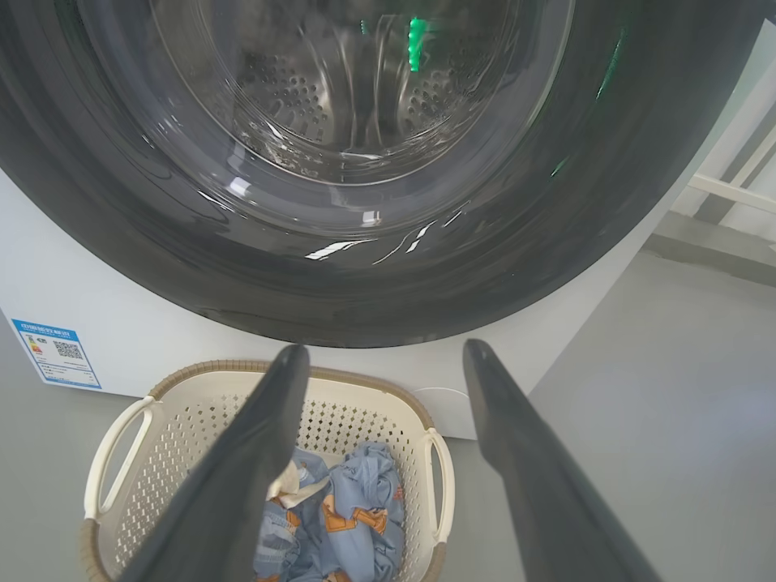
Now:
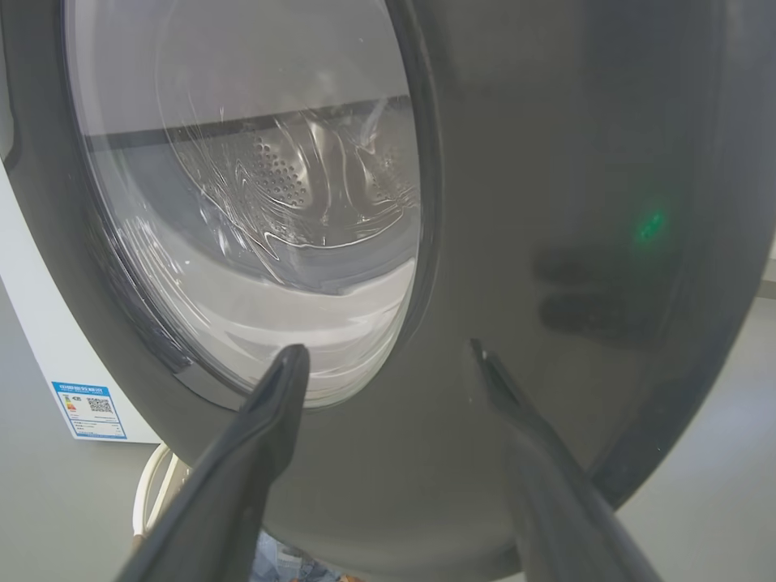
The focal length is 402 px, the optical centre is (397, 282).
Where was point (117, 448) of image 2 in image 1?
[89, 397]
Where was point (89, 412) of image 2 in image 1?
[57, 357]
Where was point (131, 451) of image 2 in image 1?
[105, 401]
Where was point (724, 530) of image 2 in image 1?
[748, 547]
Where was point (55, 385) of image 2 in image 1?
[16, 323]
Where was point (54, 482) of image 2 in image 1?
[19, 429]
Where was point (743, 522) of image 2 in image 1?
[768, 540]
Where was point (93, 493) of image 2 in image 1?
[61, 445]
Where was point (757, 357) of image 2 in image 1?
out of view
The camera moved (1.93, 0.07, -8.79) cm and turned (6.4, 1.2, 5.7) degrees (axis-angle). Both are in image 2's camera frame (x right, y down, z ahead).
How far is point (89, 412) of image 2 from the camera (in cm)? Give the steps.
Match in image 1: (57, 357)
Lens distortion: too large to triangulate
Estimated depth ≈ 49.6 cm
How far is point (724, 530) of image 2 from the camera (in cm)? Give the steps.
Match in image 1: (748, 547)
Lens distortion: too large to triangulate
Estimated depth ≈ 60.3 cm
